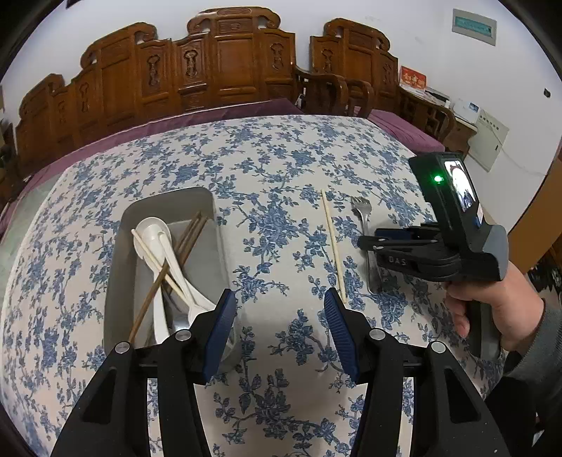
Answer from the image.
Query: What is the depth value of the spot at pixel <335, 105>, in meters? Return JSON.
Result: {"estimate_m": 0.697}
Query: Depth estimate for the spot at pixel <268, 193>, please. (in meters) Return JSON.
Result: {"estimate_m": 0.330}
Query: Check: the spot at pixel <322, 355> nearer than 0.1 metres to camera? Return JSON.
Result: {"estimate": false}
